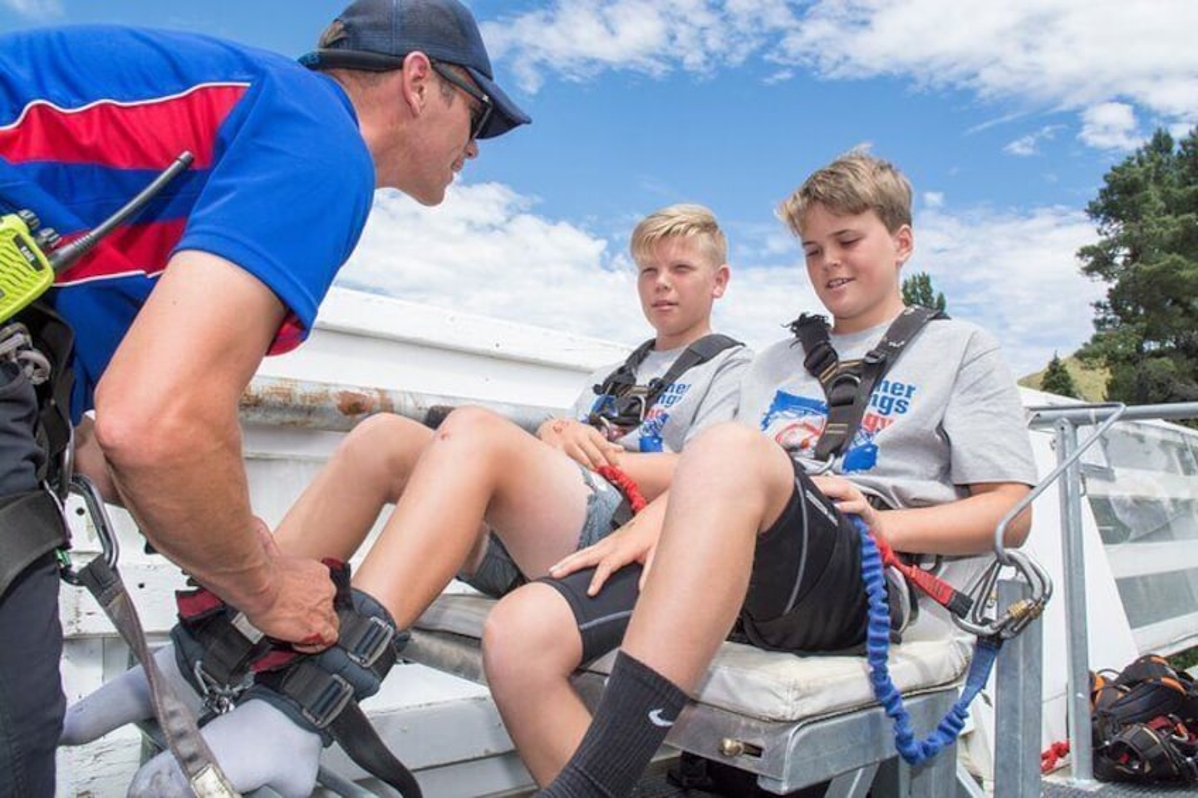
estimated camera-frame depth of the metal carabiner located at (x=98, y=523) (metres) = 1.55
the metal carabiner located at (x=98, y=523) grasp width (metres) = 0.06
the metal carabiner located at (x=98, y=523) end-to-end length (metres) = 0.11
